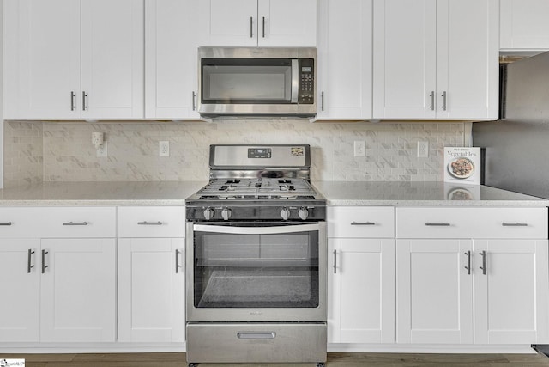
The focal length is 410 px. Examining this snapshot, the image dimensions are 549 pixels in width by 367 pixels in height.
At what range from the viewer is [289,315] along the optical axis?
6.84ft

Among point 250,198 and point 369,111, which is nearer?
point 250,198

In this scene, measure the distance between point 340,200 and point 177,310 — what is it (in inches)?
40.0

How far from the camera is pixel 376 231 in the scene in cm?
211

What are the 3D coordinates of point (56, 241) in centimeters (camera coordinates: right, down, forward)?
(-111, 29, 210)

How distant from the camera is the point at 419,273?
2.11 metres

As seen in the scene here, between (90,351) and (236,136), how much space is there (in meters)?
1.53

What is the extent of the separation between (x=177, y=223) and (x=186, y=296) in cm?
37

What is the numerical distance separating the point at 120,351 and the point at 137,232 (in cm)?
67

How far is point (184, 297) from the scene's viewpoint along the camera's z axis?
2.12 m

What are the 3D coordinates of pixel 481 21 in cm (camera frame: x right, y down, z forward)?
(121, -95, 240)

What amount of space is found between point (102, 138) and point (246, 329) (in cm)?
159

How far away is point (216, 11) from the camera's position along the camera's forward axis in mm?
2395

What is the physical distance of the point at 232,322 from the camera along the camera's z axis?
2088 mm

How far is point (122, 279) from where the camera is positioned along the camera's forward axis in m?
2.12

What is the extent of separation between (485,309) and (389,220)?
672mm

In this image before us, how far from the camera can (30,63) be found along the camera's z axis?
241cm

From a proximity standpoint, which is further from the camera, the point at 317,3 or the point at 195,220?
the point at 317,3

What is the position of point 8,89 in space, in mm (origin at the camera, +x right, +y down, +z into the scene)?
(-1567, -550, 2422)

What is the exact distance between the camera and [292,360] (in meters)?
2.08
